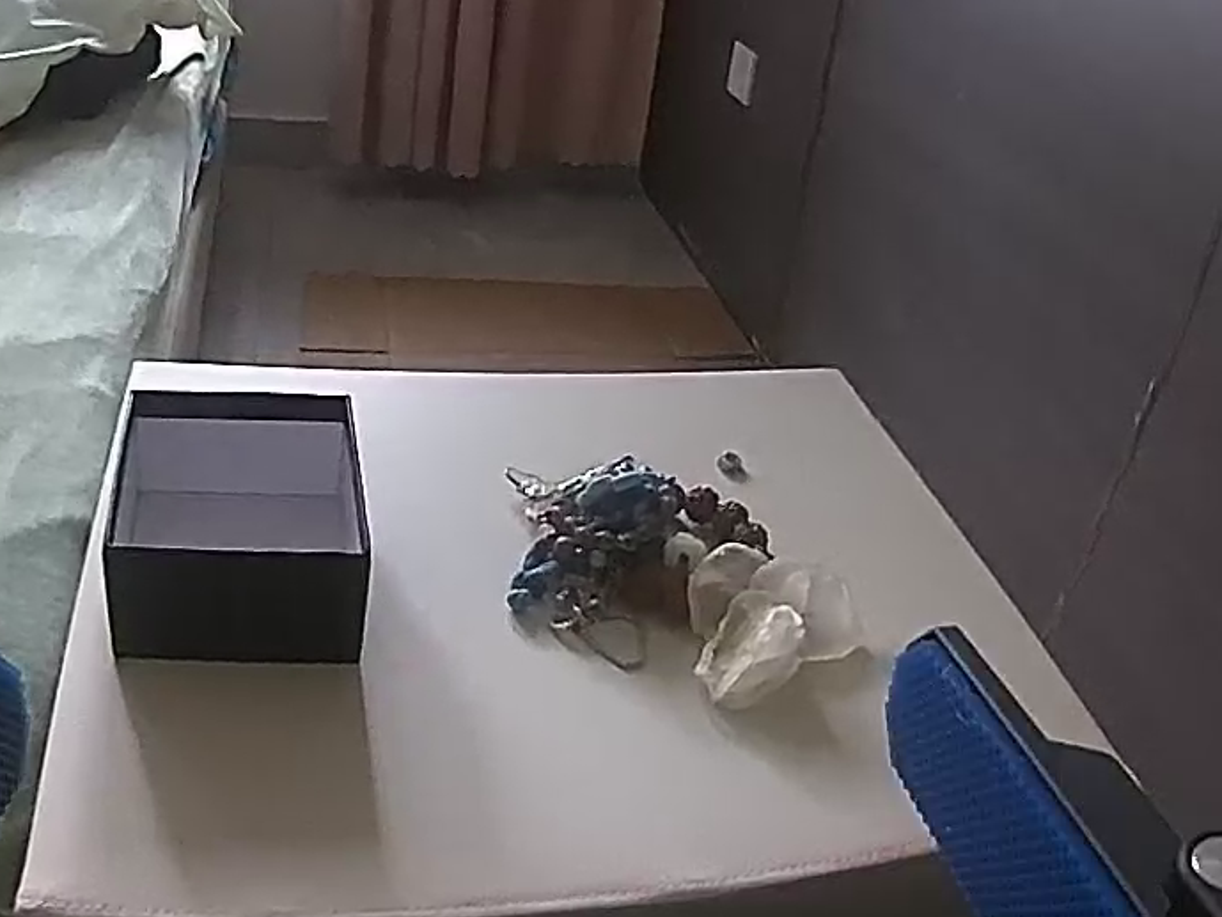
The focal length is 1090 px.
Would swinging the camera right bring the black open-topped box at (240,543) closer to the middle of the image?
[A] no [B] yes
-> [A] no
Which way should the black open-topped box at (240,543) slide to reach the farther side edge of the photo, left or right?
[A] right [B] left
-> [A] right
